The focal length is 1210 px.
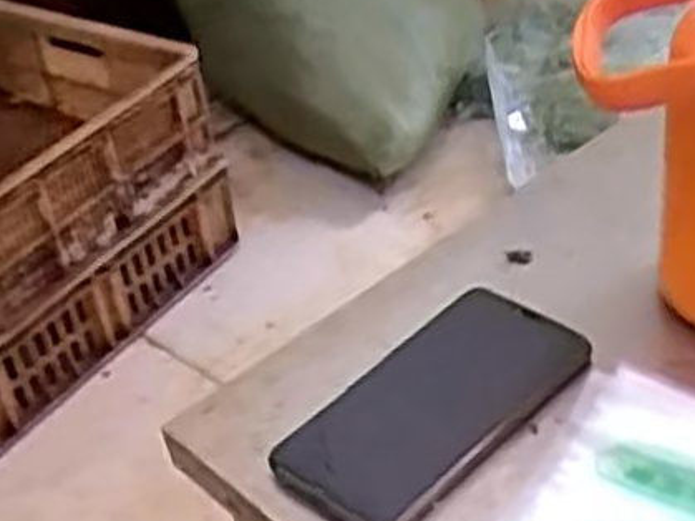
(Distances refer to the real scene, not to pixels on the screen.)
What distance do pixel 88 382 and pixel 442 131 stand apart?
61.3cm

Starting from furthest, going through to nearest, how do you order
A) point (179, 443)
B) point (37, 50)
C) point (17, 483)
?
point (37, 50)
point (17, 483)
point (179, 443)

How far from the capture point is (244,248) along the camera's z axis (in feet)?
5.023

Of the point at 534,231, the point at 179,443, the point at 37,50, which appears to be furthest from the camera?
the point at 37,50

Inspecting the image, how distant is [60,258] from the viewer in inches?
51.42

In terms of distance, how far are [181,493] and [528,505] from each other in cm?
74.7

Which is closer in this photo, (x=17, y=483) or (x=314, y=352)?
(x=314, y=352)

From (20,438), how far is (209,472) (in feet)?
2.620

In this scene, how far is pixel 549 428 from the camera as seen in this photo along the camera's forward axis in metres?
0.553

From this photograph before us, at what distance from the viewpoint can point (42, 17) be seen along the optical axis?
161.9cm

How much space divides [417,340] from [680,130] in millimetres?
167

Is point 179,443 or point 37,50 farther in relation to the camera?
point 37,50

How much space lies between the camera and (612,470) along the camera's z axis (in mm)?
511

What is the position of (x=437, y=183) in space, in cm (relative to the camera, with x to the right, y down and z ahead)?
(12.3, -10.6, 166.3)

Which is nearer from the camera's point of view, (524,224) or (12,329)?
(524,224)

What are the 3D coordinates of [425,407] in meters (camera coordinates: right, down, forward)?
(0.039, 0.073, 0.601)

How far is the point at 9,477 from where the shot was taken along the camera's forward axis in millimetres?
1268

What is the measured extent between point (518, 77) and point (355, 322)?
1166 mm

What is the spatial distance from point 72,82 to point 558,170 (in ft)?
3.541

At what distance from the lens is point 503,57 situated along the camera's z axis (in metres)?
1.812

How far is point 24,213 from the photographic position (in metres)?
1.272

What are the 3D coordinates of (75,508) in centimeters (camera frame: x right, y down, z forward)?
(-27.9, 25.5, 124.5)

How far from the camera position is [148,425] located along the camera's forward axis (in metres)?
1.355
